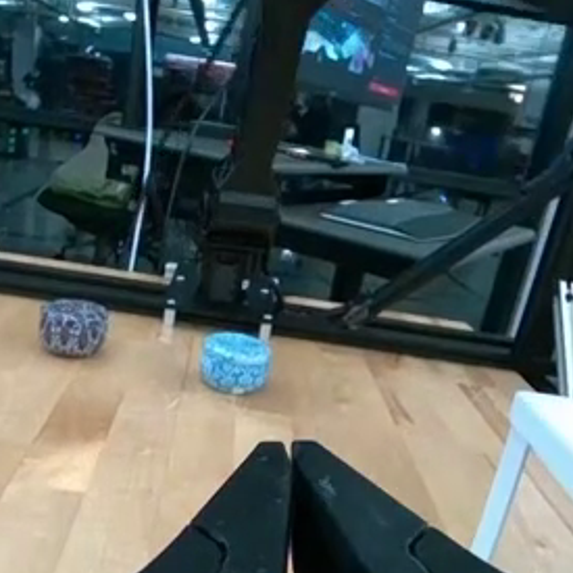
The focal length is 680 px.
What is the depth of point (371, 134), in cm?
163.6
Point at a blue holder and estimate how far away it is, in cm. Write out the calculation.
Position in the image: (236, 355)
Edge pixels: (201, 362), (269, 362)
Size in the image = 269 - 201 = 68 px
True size ≈ 6.1 cm
Depth = focal length * true size / size in the image = 680 * 6.1 / 68 = 61.0 cm
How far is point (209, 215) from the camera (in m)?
0.716
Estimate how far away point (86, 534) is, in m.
0.390
